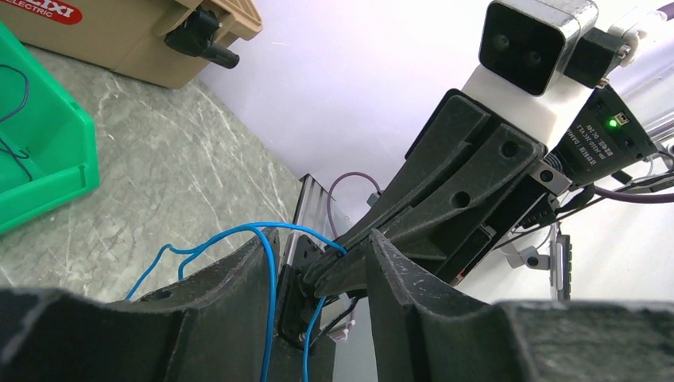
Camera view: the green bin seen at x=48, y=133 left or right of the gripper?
Left.
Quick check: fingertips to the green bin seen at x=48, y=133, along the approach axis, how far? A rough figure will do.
6 inches.
